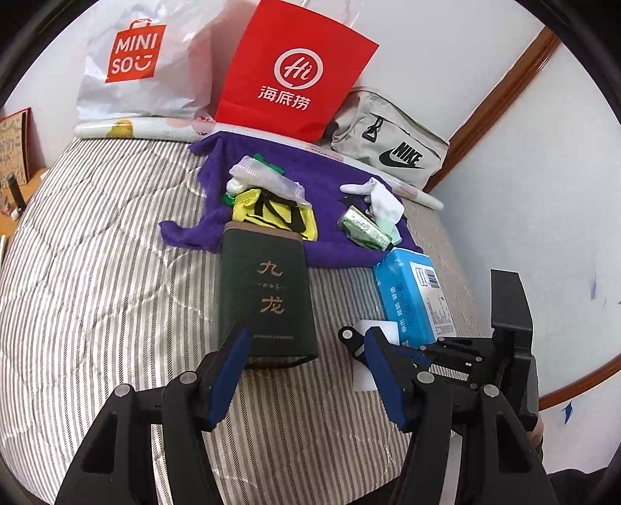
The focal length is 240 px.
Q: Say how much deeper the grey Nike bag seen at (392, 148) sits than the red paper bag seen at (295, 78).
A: 14.2 cm.
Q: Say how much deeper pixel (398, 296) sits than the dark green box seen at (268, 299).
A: 11.5 cm.
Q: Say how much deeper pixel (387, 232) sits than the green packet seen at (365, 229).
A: 6.2 cm.
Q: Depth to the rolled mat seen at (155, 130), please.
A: 26.8 cm.
